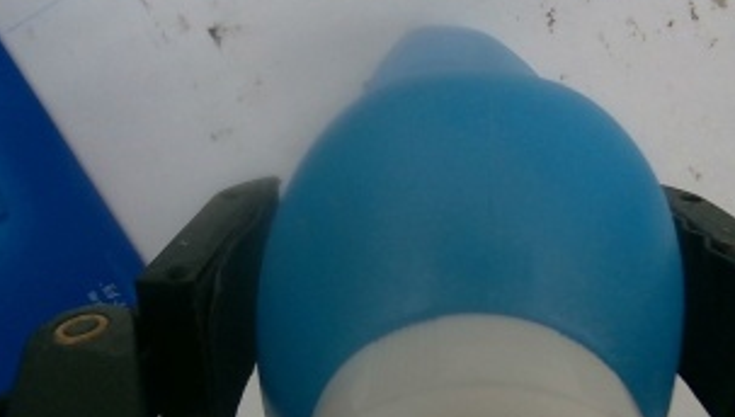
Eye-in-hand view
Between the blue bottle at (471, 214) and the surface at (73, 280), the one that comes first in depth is the blue bottle at (471, 214).
